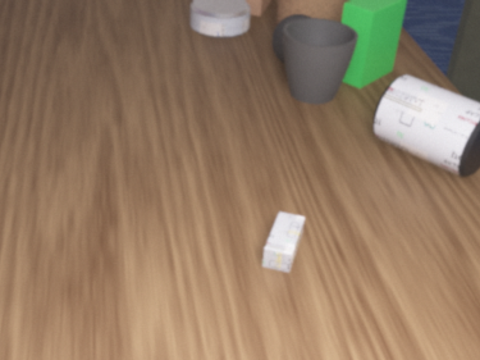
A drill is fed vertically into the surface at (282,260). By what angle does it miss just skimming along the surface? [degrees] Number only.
0
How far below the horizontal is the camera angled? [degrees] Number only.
33
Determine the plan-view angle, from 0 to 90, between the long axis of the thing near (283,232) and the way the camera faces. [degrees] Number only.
13
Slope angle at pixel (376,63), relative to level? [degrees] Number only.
90
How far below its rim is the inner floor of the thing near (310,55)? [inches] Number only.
2.8
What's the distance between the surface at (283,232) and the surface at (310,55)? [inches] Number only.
10.9
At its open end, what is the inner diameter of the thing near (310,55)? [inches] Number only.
3.1
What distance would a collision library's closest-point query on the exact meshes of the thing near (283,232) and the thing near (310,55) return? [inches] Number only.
9.7
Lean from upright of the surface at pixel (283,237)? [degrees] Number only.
90
